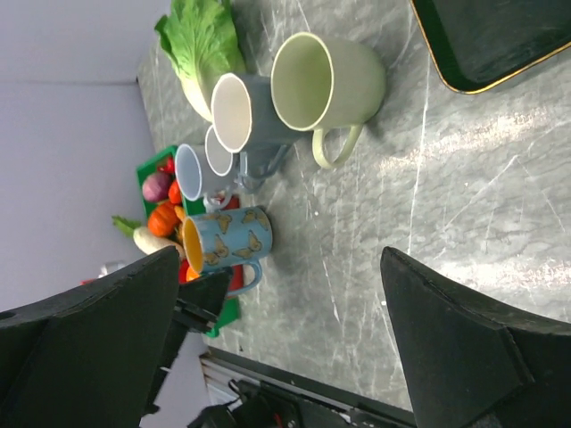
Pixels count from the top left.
1. What's the approach distance from the fingertips to the dark tray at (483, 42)?
A) 20.7 centimeters
B) 38.0 centimeters
A
2. How far must the fingertips go to be at the handle at (319, 134)?
A) 21.2 centimeters
B) 30.1 centimeters
A
3. How far ahead along the tool axis is the mug at (332, 91) from the TCP?
A) 4.6 centimeters
B) 19.1 centimeters
C) 9.3 centimeters
B
4. How far left or right should I steer the arm to line up with the dark tray?
A) right 15.9 centimeters
B) left 15.9 centimeters
A
